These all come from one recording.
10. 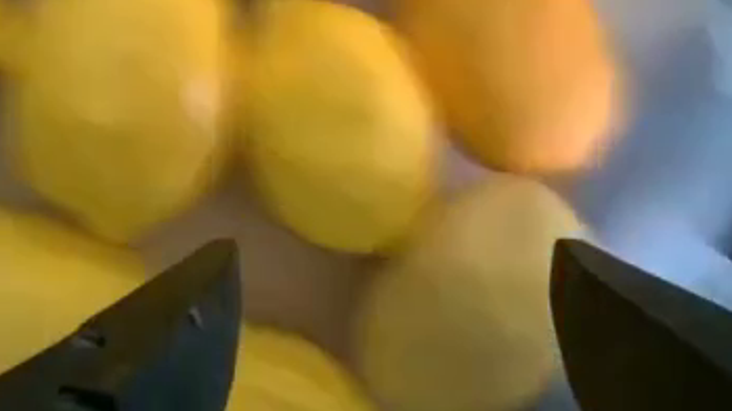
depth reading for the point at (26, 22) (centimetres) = 14
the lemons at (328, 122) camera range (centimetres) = 16
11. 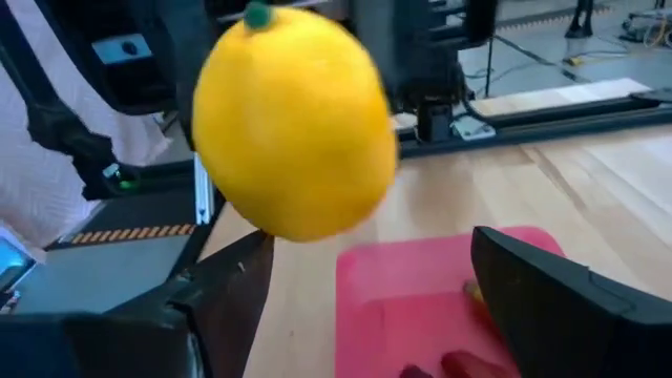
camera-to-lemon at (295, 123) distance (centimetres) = 8
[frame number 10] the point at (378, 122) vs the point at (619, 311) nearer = point at (619, 311)
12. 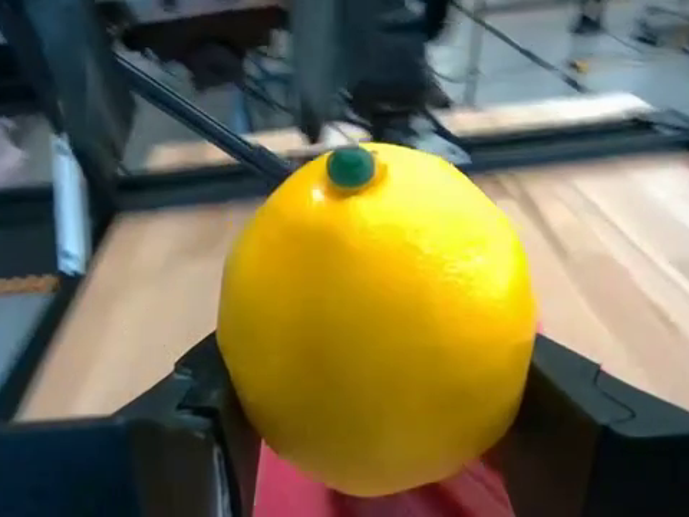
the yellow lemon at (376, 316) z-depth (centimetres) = 7
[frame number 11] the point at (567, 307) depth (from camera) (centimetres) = 7
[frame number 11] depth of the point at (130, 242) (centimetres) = 189
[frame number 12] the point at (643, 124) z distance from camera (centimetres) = 63
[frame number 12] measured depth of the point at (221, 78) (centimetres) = 19
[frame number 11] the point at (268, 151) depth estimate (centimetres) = 8
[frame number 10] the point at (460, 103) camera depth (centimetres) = 18
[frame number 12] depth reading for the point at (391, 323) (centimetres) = 7
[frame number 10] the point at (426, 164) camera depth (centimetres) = 18
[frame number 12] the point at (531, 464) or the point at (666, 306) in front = point at (531, 464)
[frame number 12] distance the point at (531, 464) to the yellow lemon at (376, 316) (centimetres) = 4
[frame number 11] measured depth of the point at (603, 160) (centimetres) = 47
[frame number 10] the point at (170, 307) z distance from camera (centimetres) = 8
